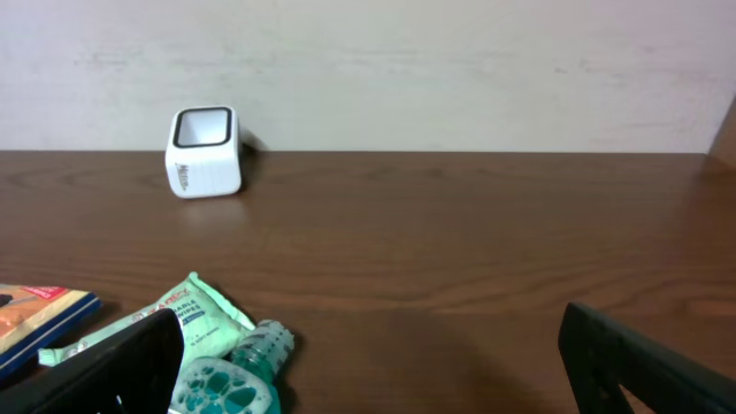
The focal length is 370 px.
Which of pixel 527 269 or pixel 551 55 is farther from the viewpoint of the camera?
pixel 551 55

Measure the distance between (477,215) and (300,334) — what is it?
252mm

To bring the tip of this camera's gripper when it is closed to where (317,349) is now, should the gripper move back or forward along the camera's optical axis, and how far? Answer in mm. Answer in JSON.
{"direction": "forward", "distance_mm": 189}

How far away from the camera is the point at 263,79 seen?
55.0 cm

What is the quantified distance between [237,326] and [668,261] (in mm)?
408

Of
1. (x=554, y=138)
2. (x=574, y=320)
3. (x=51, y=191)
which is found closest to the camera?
(x=574, y=320)

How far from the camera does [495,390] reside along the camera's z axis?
9.96 inches

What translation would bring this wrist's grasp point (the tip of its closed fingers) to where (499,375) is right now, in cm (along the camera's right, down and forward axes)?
(9.6, 8.5, 16.8)

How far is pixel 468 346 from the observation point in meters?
0.283

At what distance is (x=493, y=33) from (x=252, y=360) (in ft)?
1.666

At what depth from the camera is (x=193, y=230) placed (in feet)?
1.384

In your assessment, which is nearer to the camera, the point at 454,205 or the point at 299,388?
the point at 299,388

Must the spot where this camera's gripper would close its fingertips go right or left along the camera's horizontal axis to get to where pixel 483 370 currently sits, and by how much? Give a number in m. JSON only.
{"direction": "right", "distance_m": 0.085}

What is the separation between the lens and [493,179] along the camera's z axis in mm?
521

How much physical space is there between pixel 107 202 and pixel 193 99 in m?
0.198

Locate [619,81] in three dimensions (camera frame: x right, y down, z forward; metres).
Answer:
(0.381, -0.186, 0.553)

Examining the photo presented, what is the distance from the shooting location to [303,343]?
0.288 meters

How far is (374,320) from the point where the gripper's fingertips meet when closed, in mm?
220

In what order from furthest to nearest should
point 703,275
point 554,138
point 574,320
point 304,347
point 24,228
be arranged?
point 554,138
point 24,228
point 703,275
point 304,347
point 574,320

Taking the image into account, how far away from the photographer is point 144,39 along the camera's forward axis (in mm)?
528

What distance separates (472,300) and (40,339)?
32.9cm

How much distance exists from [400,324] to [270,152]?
1.299 feet

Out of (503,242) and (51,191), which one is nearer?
(503,242)

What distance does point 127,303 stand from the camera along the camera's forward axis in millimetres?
328

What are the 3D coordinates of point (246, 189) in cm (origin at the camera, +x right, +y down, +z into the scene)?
(-15.9, -2.2, 50.3)

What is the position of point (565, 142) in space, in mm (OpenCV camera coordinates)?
(325, -103, 602)

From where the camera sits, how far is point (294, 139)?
59.9 cm
